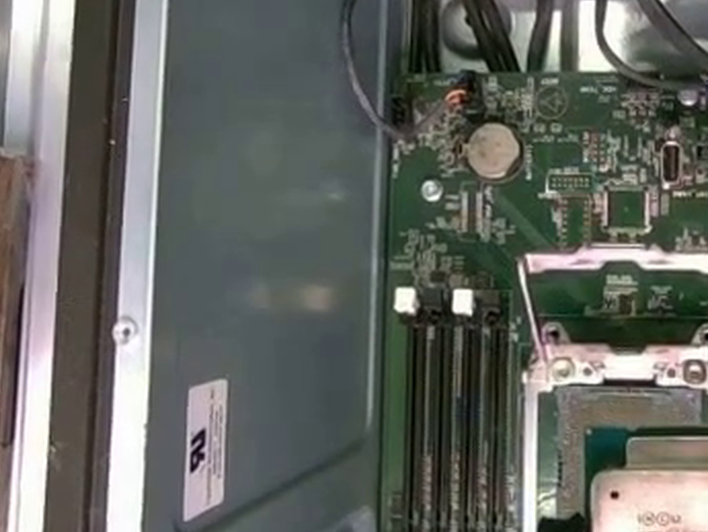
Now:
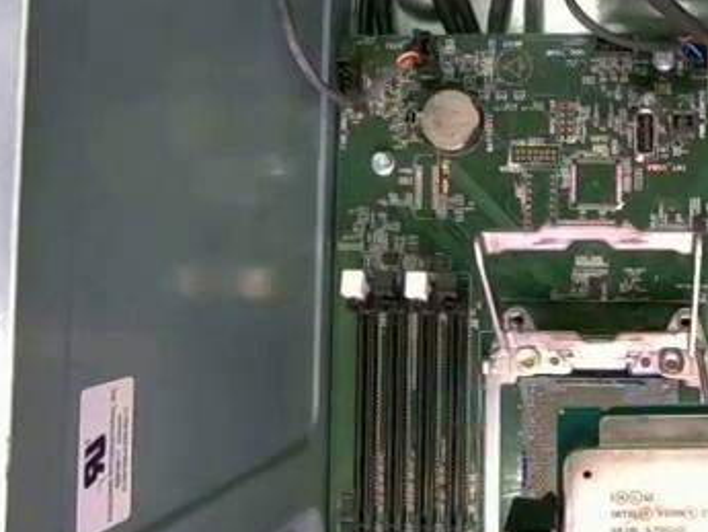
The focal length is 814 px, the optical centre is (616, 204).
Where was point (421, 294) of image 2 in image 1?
[467, 310]
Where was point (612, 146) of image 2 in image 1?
[641, 175]
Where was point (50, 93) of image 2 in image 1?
[174, 138]
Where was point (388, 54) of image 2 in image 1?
[437, 90]
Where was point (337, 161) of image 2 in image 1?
[390, 188]
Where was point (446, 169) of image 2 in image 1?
[489, 195]
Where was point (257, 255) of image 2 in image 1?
[323, 272]
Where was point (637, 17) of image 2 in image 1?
[662, 56]
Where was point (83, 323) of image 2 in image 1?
[191, 331]
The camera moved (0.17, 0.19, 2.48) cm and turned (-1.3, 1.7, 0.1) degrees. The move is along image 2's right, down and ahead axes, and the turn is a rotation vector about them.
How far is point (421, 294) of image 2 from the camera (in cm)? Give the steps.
In image 1: (467, 310)
Lens distortion: small
With the camera's turn undone = (467, 310) rotated by (1.3, -1.7, -0.1) degrees = (443, 292)
Parallax in x = 443 - 421 = 22 px
Pixels from centre = 443 - 616 = -173 px
Depth = (focal length × move right - pixels from centre × move ahead) / parallax = (814 × 0.17 - (-173) × 2.48) / 22 = (138.38 - (-429.04)) / 22 = 567.42 / 22 = 25.8 cm
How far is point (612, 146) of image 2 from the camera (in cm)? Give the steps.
In image 1: (641, 175)
Lens distortion: small
With the camera's turn undone = (641, 175) rotated by (1.3, -1.7, -0.1) degrees = (617, 156)
Parallax in y = 156 - 146 = 10 px
Pixels from centre = 156 - 204 = -48 px
Depth = (focal length × move down - pixels from centre × move ahead) / parallax = (814 × 0.19 - (-48) × 2.48) / 10 = (154.66 - (-119.04)) / 10 = 273.7 / 10 = 27.4 cm
